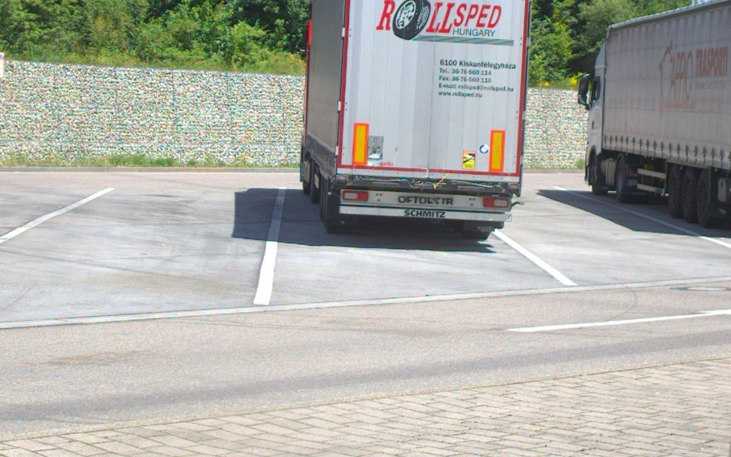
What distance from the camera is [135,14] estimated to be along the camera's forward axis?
54742mm

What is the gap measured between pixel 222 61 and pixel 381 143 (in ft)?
99.9

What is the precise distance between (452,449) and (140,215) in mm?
22292

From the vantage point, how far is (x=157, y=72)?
52.3 m

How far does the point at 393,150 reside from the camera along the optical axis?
2666 centimetres

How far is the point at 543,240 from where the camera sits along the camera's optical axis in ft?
97.7

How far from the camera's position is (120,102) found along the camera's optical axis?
168 feet

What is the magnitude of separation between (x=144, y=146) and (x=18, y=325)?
35152 mm

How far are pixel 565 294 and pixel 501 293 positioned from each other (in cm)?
75

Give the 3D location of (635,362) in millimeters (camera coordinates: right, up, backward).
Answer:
(1924, -946, -14121)

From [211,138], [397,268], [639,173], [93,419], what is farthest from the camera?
[211,138]

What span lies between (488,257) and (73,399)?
15.5 meters

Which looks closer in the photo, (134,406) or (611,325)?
(134,406)

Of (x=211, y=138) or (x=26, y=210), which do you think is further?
(x=211, y=138)

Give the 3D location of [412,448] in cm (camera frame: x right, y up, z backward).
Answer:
(22, -102, -923)

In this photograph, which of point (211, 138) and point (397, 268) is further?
point (211, 138)

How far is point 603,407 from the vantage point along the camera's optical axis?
1086 centimetres

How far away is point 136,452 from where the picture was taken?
8.76 meters

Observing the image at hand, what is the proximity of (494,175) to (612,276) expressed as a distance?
3.27 m

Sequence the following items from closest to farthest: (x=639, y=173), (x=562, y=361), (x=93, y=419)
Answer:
(x=93, y=419), (x=562, y=361), (x=639, y=173)

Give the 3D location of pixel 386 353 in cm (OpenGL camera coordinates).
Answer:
(15, -91, -1448)

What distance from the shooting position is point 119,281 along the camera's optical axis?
2066 cm

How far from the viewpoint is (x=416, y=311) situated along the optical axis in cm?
1867
